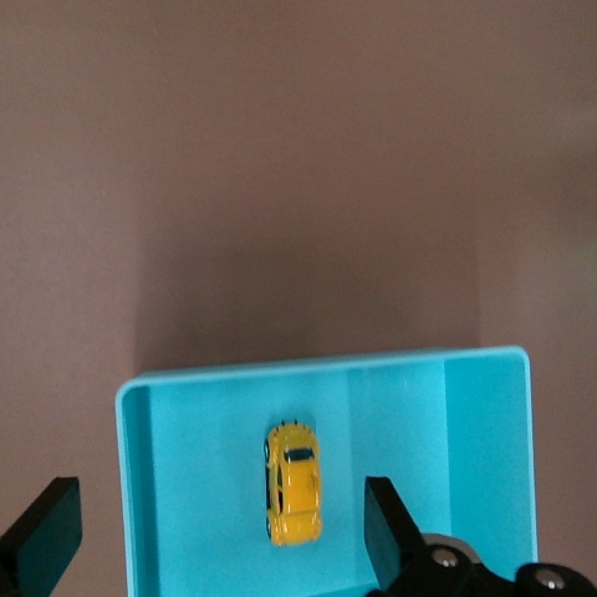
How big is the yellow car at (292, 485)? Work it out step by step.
Physical size ≈ 9.8 cm
Edges: (291, 423), (294, 544)
Size in the image = sqrt((294 - 291)^2 + (544 - 423)^2) = 121 px
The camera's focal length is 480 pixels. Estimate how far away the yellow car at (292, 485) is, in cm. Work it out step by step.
Depth = focal length * physical size / size in the image = 480 * 9.8 / 121 = 38.9 cm
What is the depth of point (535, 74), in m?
0.511
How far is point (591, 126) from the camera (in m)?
0.528
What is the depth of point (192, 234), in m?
0.419
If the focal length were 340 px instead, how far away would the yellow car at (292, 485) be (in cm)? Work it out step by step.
Depth = focal length * physical size / size in the image = 340 * 9.8 / 121 = 27.5 cm
